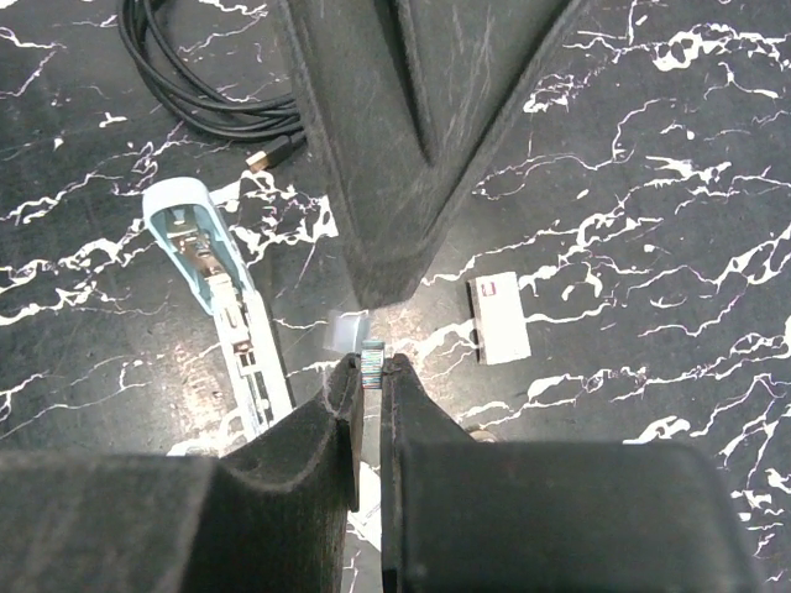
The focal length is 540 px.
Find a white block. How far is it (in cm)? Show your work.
Location: (497, 293)
Edges: (491, 276), (507, 361)
Size in pixels = sqrt((507 - 491)^2 + (361 - 276)^2) = 86 px
True size ≈ 5.3 cm
Distance = focal length * true size / size in pixels = 540 * 5.3 / 86 = 33.3 cm
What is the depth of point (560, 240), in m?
0.362
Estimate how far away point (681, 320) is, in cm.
36.7
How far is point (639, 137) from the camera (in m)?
0.376
